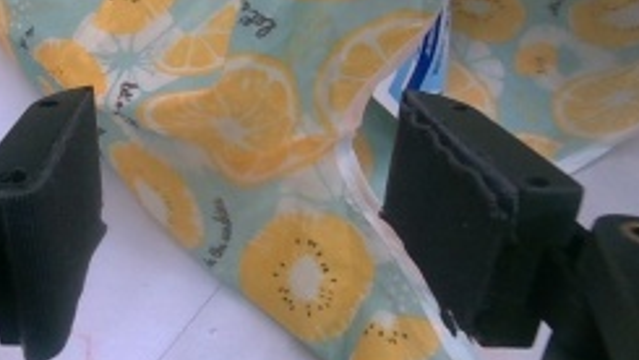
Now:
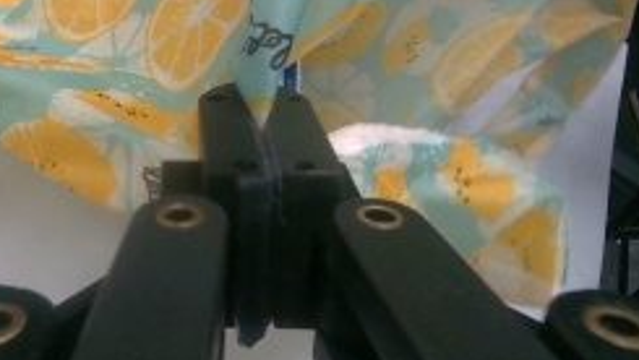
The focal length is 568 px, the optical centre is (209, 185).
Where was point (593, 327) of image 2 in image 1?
on the gripper
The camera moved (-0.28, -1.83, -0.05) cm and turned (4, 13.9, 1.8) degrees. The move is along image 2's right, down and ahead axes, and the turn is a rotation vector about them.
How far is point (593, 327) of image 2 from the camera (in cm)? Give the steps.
In image 1: it moves with the camera, so can't triangulate
Depth by eye ≈ 6.1 cm
